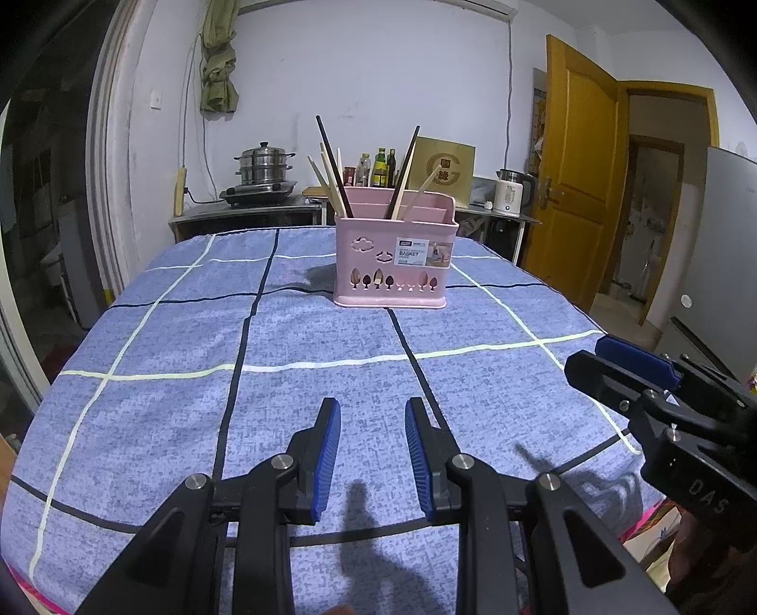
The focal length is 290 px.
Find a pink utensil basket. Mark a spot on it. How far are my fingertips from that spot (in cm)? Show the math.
Where the fingertips would meet: pixel (375, 406), depth ≈ 13.1 cm
Pink utensil basket: pixel (390, 263), depth ≈ 33.8 cm
Forward = object depth − fingertip depth = 33.8 − 13.1 = 20.7 cm
Right of the fingertips ≈ 1.8 cm
Down from the fingertips ≈ -11.4 cm
Distance = √(forward² + right² + down²) = √(20.7² + 1.8² + (-11.4)²) = 23.7 cm
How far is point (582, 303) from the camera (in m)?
1.750
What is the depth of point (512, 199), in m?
1.222
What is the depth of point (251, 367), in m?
0.246
